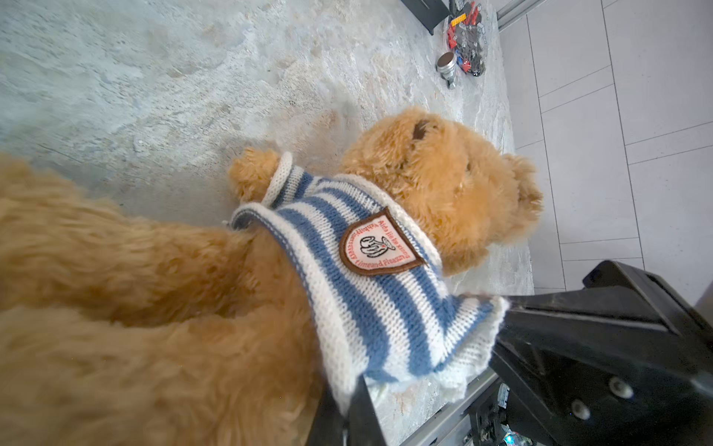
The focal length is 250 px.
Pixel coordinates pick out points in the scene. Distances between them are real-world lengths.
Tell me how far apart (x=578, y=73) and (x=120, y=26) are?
804mm

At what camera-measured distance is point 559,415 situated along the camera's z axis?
0.12 metres

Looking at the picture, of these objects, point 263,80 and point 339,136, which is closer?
point 263,80

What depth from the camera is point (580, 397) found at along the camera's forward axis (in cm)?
11.3

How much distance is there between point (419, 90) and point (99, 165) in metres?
0.36

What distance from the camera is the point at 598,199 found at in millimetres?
541

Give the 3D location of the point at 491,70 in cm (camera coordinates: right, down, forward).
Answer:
(32.6, -34.5, 54.8)

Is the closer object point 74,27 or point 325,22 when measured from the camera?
point 74,27

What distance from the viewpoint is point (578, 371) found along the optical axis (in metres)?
0.12

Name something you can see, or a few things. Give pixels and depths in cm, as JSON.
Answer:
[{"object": "striped sweater", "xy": [367, 305], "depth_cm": 9.1}]

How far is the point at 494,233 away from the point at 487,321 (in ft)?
0.20

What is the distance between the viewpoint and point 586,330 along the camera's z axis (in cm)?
10.3

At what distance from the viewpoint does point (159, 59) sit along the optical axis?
0.533ft

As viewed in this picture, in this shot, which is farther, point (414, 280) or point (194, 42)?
point (194, 42)

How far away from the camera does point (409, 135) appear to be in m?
0.13

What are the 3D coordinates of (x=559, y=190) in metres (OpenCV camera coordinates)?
(0.511, -0.103, 0.587)

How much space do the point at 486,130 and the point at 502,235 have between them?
439 mm

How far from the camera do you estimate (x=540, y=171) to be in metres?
0.61
